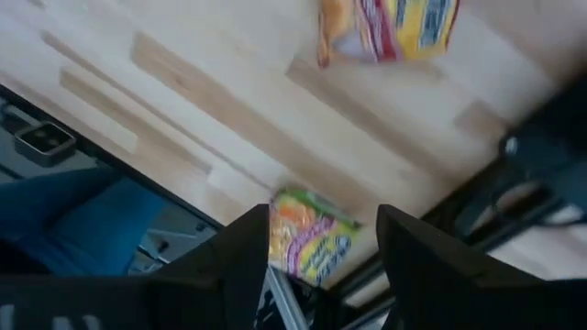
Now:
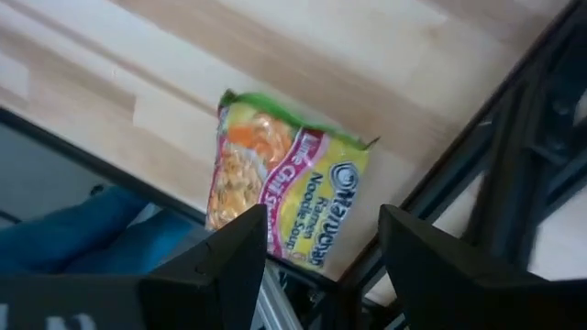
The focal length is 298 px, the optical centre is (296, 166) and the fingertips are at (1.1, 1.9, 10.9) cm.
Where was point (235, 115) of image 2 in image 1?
[284, 202]
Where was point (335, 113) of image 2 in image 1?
[341, 201]
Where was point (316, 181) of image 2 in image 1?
[325, 241]
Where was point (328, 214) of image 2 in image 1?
[330, 259]
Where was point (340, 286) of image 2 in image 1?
[330, 294]
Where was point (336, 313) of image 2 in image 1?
[324, 308]
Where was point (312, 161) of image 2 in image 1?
[325, 231]
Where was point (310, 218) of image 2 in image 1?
[318, 259]
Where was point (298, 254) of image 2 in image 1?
[307, 277]
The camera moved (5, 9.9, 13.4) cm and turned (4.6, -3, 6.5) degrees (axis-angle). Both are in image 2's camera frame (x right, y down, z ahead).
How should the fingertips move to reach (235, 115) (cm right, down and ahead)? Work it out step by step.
Match in image 1: (284, 202)
Lens distortion: small
Without the rotation = (284, 202) rotated by (-4.6, 3, -6.5) degrees = (305, 227)
Disparity in y = 227 - 115 = 112 px
Pixels from centre = 227 - 166 = 61 px
Depth = (focal length · move down - pixels from centre · move ahead) / disparity = (298 · 9.9 - 61 · 13.4) / 112 = (2950.2 - 817.4) / 112 = 2132.8 / 112 = 19.0 cm
Right of the camera = (x - centre x) · depth / focal length = (235 - 296) · 19.0 / 298 = -3.9 cm
Down from the camera = (y - centre y) · depth / focal length = (115 - 166) · 19.0 / 298 = -3.3 cm
From the fingertips = (right, down, depth) - fingertips = (-3.9, -3.3, 19.0) - (1.1, 1.9, 10.9) = (-5.0, -5.2, 8.1) cm
Between the fingers? no
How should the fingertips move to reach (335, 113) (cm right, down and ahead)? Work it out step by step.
Match in image 1: (341, 201)
Lens distortion: small
Without the rotation = (341, 201) rotated by (-4.6, 3, -6.5) degrees = (363, 220)
Disparity in y = 220 - 113 = 107 px
Pixels from centre = 220 - 166 = 54 px
Depth = (focal length · move down - pixels from centre · move ahead) / disparity = (298 · 9.9 - 54 · 13.4) / 107 = (2950.2 - 723.6) / 107 = 2226.6 / 107 = 20.8 cm
Right of the camera = (x - centre x) · depth / focal length = (335 - 296) · 20.8 / 298 = 2.7 cm
Down from the camera = (y - centre y) · depth / focal length = (113 - 166) · 20.8 / 298 = -3.7 cm
From the fingertips = (right, down, depth) - fingertips = (2.7, -3.7, 20.8) - (1.1, 1.9, 10.9) = (1.6, -5.6, 9.9) cm
Between the fingers? no
